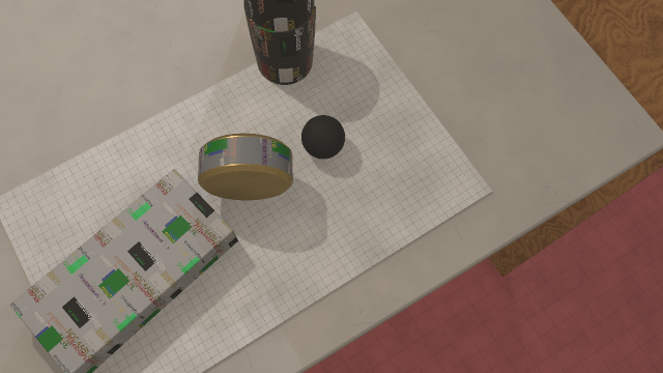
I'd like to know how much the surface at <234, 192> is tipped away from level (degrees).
90°.

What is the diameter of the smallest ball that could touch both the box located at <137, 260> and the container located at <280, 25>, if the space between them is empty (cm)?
13.8cm.

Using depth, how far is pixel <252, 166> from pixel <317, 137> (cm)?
8.4cm.

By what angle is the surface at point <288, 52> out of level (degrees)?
88°.

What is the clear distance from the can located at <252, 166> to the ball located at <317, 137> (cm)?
2.0cm.

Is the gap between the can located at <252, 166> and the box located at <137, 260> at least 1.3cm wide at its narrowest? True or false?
False.

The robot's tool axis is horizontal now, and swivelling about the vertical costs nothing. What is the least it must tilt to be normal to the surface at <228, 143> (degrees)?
75°.

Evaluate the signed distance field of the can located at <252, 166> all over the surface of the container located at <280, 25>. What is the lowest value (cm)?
9.0cm.

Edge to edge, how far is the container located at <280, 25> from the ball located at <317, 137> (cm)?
5.5cm.

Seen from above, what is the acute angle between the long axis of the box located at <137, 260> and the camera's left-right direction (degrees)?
45°.

